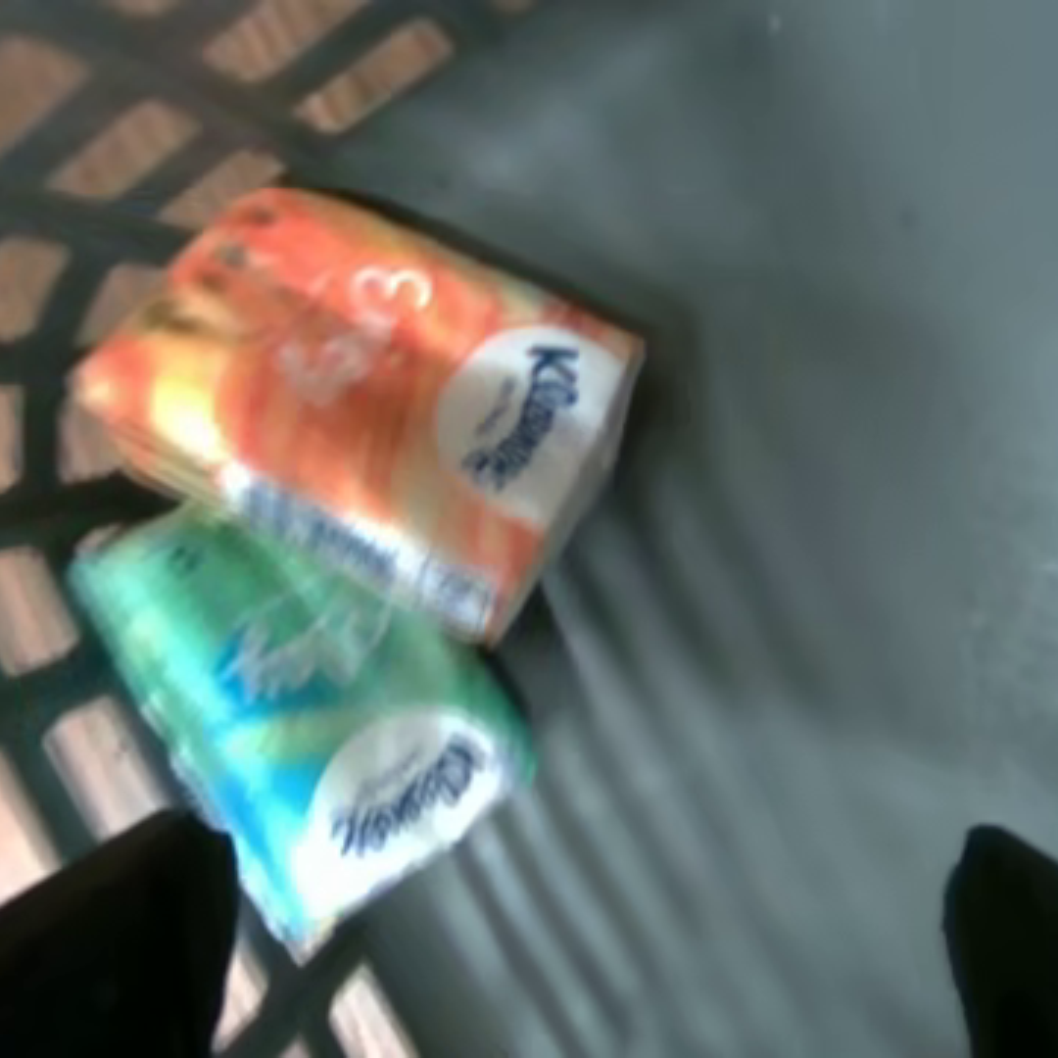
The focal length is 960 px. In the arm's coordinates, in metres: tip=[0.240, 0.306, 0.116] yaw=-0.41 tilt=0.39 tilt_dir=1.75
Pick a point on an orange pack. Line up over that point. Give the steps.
Orange pack: pixel (354, 386)
Where the gripper would land: (683, 645)
Gap right in the image: about -0.048 m
Gap up in the image: about 0.048 m
Image right, in the arm's axes = (cos(yaw), sin(yaw)) = (cos(-0.41), sin(-0.41)) = (0.917, -0.399)
Image up, in the arm's axes = (-sin(yaw), cos(yaw)) = (0.399, 0.917)
Move = gap right * image right + gap up * image up = -0.048 * (0.917, -0.399) + 0.048 * (0.399, 0.917) = (-0.025, 0.063) m
Goal = tip + move = (0.240, 0.306) + (-0.025, 0.063) = (0.215, 0.369) m
Length of the move = sqrt((-0.025)^2 + 0.063^2) = 0.068 m
Lined up before moving (within 0.02 m)? 0.068 >= 0.02, so no
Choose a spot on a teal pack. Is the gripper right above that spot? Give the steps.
Teal pack: pixel (333, 718)
Where the gripper would land: (683, 645)
Gap right in the image: about -0.056 m
Gap up in the image: about -0.008 m
Image right, in the arm's axes = (cos(yaw), sin(yaw)) = (cos(-0.41), sin(-0.41)) = (0.917, -0.399)
Image up, in the arm's axes = (-sin(yaw), cos(yaw)) = (0.399, 0.917)
Move = gap right * image right + gap up * image up = -0.056 * (0.917, -0.399) + (-0.008) * (0.399, 0.917) = (-0.055, 0.015) m
Goal = tip + move = (0.240, 0.306) + (-0.055, 0.015) = (0.185, 0.321) m
Length of the move = sqrt((-0.055)^2 + 0.015^2) = 0.057 m
Lined up (within 0.02 m)? 0.057 >= 0.02, so no
